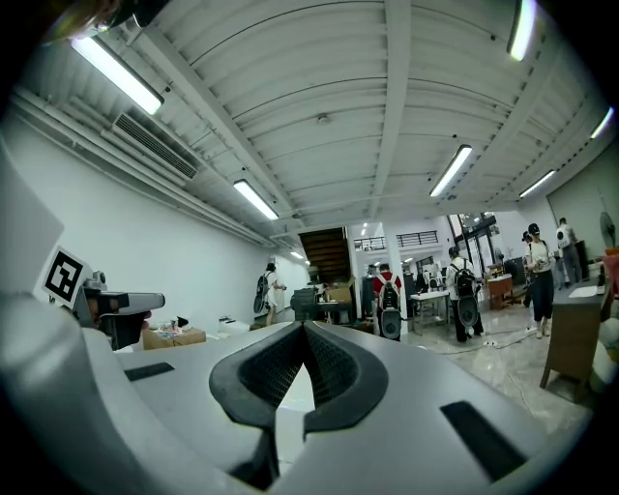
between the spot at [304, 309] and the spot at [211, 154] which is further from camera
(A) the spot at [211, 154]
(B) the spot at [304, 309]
B

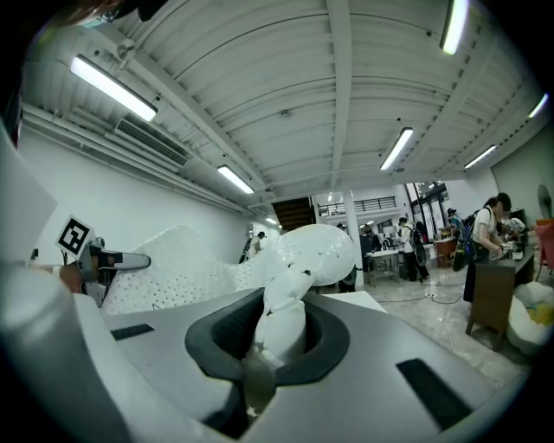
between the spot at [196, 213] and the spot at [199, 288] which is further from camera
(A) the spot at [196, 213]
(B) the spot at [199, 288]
A

